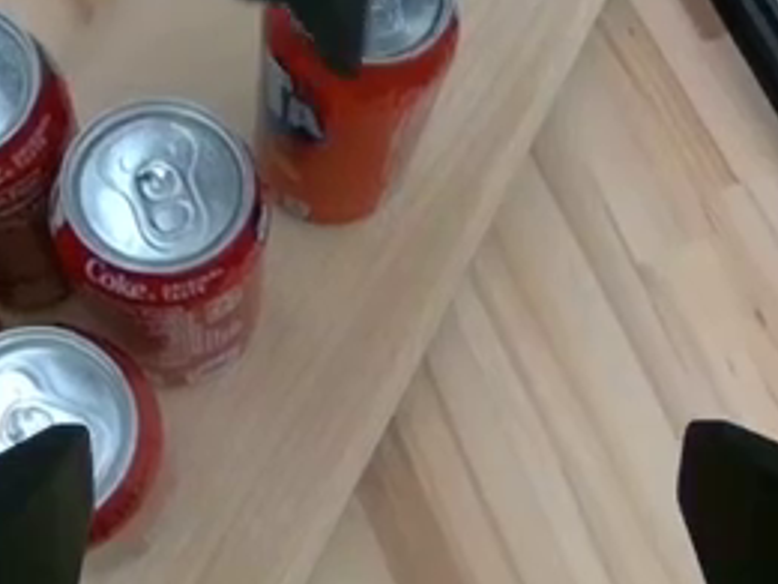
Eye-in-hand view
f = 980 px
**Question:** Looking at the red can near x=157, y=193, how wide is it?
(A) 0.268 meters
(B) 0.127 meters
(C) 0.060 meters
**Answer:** (C) 0.060 meters

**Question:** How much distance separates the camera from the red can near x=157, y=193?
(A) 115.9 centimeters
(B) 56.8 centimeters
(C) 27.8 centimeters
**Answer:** (C) 27.8 centimeters

